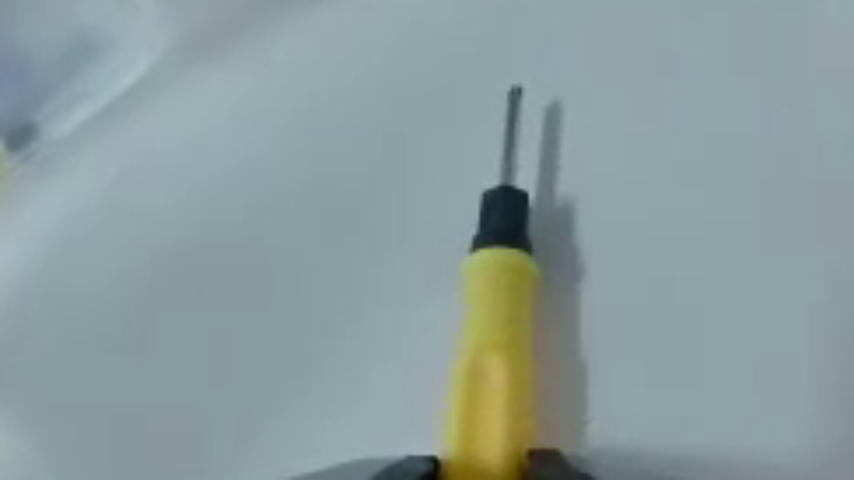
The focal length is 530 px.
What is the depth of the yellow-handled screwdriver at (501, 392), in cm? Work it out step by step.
Physical size ≈ 2.0 cm
Edge pixels: (449, 391), (537, 393)
Apparent size = √((537 - 449)² + (393 - 391)²) = 88 px
Depth = focal length × physical size / apparent size = 530 × 2.0 / 88 = 12.0 cm
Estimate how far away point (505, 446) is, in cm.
11.0
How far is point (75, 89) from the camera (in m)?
0.295
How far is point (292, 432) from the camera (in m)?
0.134
